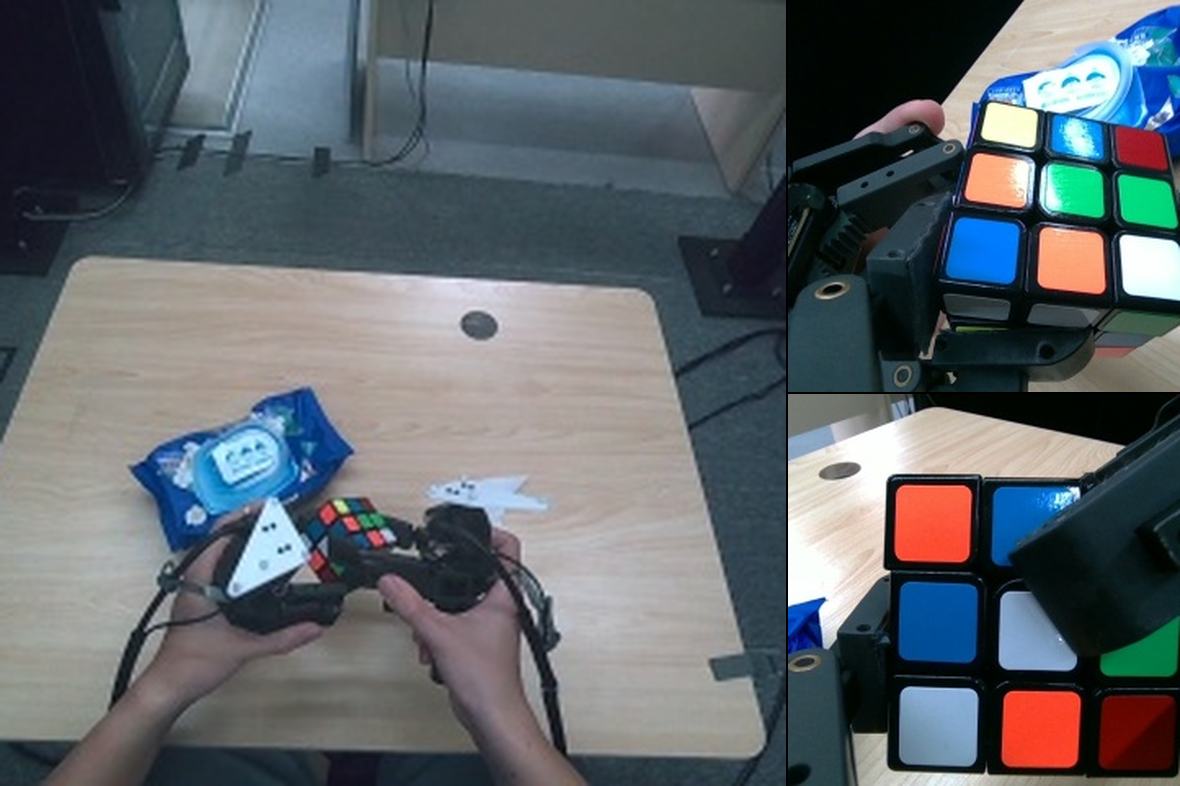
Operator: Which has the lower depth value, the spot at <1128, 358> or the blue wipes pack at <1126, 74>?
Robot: The spot at <1128, 358> is in front.
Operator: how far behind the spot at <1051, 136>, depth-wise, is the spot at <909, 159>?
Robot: Roughly 4.6 cm farther from the camera.
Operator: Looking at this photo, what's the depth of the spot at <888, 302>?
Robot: Around 6.9 cm.
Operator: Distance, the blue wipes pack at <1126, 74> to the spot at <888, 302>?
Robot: Approximately 21.3 cm.
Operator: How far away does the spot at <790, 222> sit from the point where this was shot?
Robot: It's roughly 12.3 cm from the lens.
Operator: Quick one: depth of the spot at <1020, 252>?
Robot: Estimated at 7.4 cm.
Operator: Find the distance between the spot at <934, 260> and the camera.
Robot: Depth: 7.8 cm.
